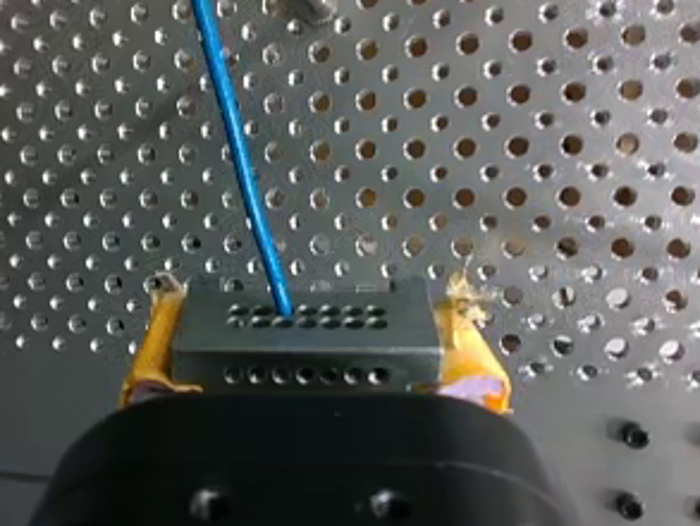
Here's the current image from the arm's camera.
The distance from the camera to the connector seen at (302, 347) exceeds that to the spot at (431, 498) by 3.4 cm.
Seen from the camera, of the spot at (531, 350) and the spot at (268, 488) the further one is the spot at (531, 350).
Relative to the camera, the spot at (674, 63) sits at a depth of 27.6 cm.
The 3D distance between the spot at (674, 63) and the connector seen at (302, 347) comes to 22.9 cm.
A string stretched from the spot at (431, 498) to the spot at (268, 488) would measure 1.6 cm.
